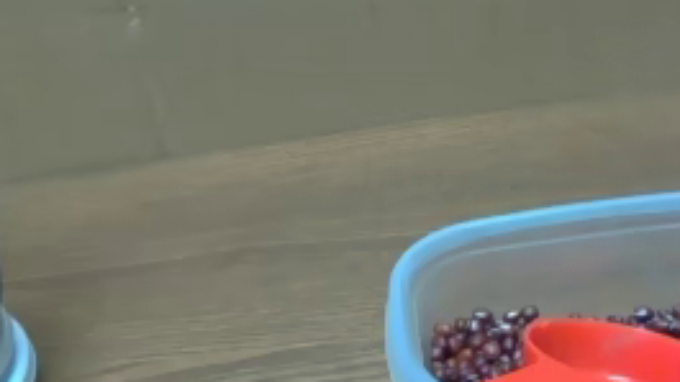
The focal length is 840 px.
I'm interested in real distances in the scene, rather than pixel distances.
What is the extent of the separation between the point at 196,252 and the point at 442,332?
8.40 inches

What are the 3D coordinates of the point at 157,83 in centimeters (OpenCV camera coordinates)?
(-13.9, -8.2, 62.1)

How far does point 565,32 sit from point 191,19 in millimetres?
265

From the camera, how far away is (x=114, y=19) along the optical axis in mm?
598

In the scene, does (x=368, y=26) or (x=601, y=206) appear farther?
(x=368, y=26)

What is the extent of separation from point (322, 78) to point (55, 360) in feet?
0.94

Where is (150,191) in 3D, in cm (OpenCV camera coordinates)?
(-13.9, 0.0, 60.0)

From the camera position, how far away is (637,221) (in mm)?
345

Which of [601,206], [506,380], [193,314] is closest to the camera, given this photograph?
[506,380]

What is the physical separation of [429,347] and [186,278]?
19.7cm

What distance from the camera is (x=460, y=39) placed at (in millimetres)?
599

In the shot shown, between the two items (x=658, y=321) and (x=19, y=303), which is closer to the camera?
(x=658, y=321)

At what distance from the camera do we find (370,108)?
2.052ft

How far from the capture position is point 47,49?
0.61 m

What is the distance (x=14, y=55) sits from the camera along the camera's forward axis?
0.61m

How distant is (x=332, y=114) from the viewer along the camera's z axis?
2.063 ft

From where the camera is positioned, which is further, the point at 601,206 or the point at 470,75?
the point at 470,75

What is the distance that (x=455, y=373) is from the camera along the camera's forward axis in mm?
324

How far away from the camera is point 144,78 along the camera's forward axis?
2.030ft

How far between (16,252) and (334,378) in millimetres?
272

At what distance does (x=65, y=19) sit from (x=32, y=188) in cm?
13.8

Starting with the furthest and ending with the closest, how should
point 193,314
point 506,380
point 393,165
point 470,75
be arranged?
point 470,75
point 393,165
point 193,314
point 506,380

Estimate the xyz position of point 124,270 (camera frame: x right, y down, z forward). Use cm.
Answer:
(-13.4, 4.9, 50.8)
